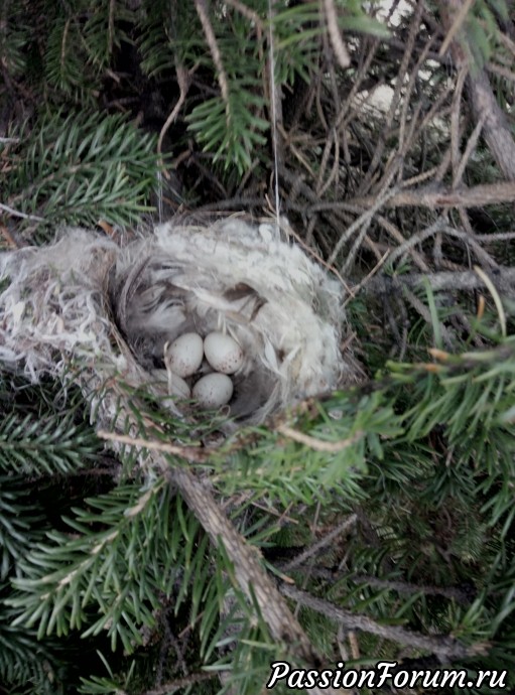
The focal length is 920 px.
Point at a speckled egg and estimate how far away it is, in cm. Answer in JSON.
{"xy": [184, 355], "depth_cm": 37.3}
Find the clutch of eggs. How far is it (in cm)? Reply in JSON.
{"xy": [191, 362], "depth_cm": 37.6}
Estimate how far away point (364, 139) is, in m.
0.36
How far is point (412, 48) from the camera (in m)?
0.32
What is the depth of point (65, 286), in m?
0.32
